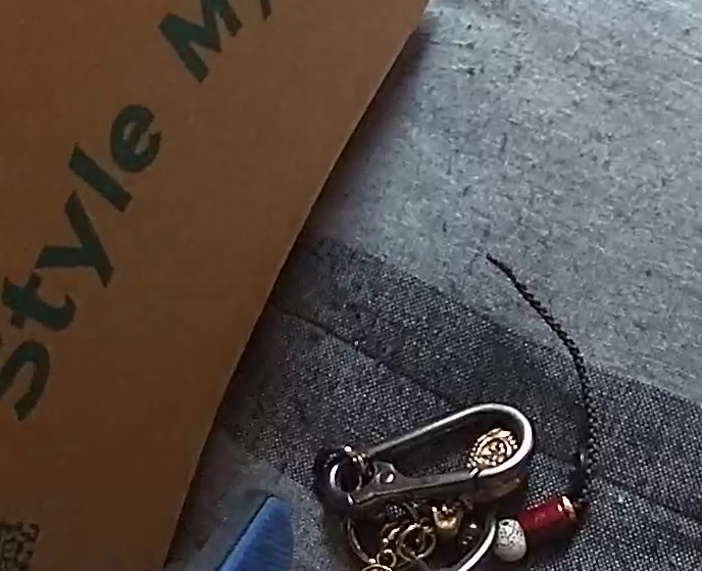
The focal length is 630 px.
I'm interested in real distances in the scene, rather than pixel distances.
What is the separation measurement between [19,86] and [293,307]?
8.8 centimetres

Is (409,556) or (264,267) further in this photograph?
(264,267)

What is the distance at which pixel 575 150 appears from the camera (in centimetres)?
14.8

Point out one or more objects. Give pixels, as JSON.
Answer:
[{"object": "keyring", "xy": [423, 504]}]

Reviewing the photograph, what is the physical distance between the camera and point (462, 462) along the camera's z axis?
126 millimetres

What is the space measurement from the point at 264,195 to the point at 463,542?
0.082 meters

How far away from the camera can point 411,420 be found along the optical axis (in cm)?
13.3

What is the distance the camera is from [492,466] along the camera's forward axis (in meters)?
0.119

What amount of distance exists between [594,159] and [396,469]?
0.088 meters

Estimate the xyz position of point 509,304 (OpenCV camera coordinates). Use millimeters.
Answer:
(35, 4, 136)

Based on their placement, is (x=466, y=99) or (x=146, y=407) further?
(x=466, y=99)

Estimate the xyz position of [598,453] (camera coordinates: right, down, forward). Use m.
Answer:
(0.049, 0.034, 0.118)

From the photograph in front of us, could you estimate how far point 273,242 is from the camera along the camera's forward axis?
141 millimetres

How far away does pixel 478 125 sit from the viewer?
15.9 cm

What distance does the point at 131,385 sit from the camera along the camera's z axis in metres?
0.112

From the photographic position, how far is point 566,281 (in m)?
0.135

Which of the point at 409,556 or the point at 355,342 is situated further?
the point at 355,342

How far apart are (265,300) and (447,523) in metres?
0.064
